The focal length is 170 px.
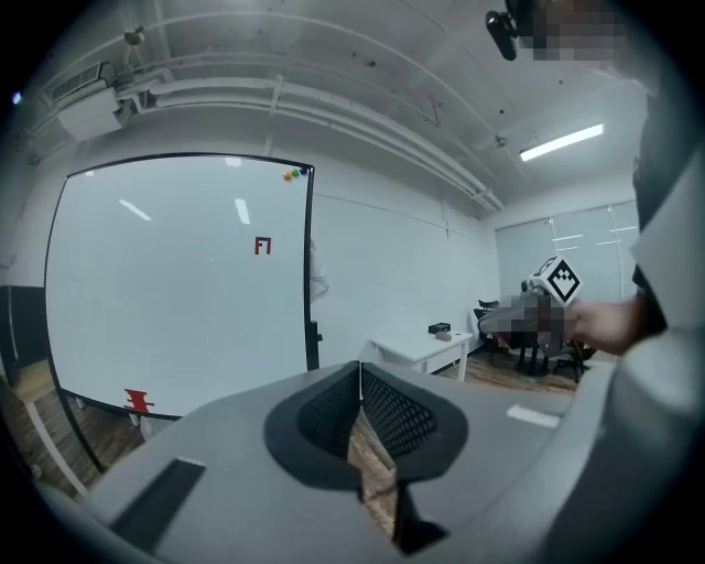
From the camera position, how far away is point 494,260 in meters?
2.680

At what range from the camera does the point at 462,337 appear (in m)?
1.460

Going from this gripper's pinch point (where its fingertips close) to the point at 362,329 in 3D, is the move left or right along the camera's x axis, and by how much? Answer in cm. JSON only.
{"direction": "right", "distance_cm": 7.5}

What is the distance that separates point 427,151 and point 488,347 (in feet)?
10.799

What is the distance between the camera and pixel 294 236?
0.523 m

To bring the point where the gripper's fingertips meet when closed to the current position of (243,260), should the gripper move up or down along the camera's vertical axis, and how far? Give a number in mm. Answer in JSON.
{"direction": "up", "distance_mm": 116}

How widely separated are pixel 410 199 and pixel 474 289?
1900 millimetres

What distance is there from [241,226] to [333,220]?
1188 millimetres

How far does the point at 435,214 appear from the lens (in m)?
2.235

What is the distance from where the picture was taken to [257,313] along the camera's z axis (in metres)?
0.459

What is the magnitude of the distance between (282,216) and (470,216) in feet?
11.541

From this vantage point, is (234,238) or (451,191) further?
(451,191)

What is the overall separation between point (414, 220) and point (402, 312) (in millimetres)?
1180

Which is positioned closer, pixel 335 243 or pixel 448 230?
pixel 335 243

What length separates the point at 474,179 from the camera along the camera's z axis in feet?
6.073

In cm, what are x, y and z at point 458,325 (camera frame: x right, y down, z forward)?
(162.6, 69.4, 230.8)

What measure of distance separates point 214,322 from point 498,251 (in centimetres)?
394.2

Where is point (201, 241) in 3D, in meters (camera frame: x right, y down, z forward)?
(-0.460, -0.118, 0.387)

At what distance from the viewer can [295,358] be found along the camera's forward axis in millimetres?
504

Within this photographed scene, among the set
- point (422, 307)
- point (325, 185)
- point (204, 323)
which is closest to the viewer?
point (204, 323)

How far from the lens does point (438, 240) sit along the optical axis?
7.242 feet

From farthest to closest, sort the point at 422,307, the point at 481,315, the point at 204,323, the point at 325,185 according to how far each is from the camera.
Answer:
1. the point at 481,315
2. the point at 422,307
3. the point at 325,185
4. the point at 204,323

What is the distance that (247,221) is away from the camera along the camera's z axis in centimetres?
45.4

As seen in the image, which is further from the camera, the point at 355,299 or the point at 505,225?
the point at 505,225

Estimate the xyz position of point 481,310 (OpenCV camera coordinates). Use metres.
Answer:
(2.031, 0.463, 2.260)

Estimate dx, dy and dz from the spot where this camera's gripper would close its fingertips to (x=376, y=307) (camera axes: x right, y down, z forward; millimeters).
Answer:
(213, 222, 1574)

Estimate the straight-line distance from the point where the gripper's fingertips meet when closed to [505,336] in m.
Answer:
0.290
